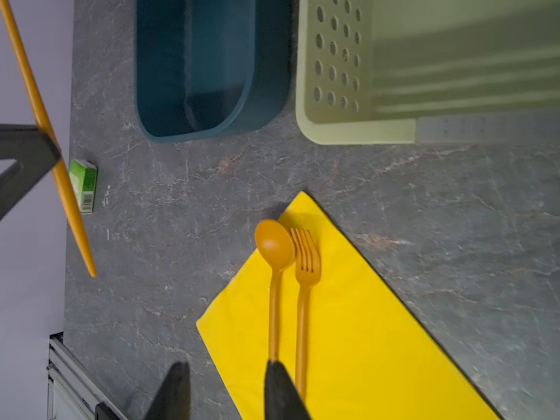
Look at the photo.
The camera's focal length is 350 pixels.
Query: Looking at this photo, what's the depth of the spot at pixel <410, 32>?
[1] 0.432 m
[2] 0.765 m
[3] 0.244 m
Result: 3
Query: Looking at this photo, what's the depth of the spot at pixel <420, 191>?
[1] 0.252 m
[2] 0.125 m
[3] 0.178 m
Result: 1
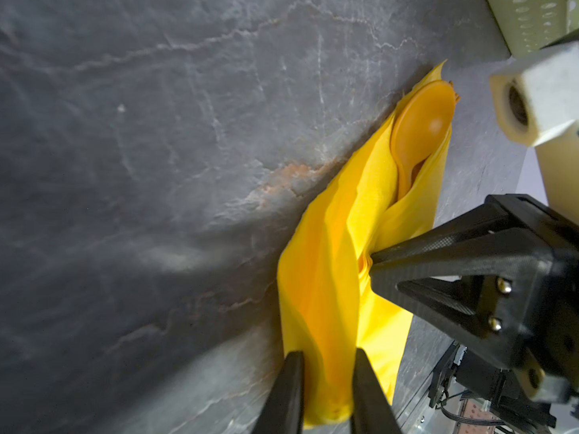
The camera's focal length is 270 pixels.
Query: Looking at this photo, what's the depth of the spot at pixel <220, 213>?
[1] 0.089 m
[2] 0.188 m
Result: 1
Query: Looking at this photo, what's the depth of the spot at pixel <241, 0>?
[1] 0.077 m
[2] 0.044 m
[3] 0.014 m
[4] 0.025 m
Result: 1
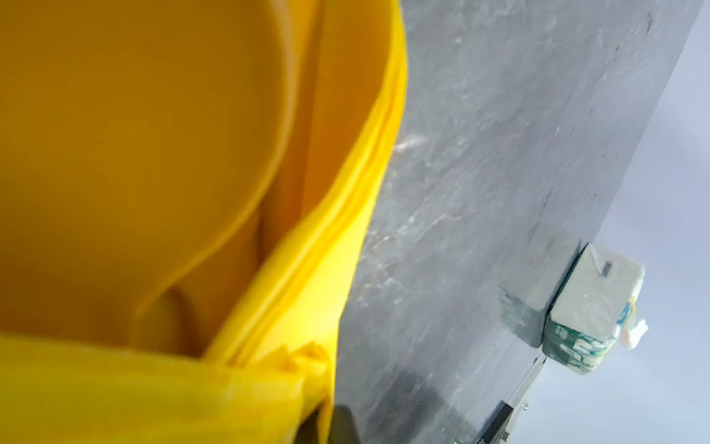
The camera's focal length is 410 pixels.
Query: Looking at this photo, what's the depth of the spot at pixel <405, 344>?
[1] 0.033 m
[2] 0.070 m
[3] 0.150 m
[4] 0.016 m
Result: 3
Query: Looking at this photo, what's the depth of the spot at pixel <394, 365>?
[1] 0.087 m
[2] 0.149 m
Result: 2
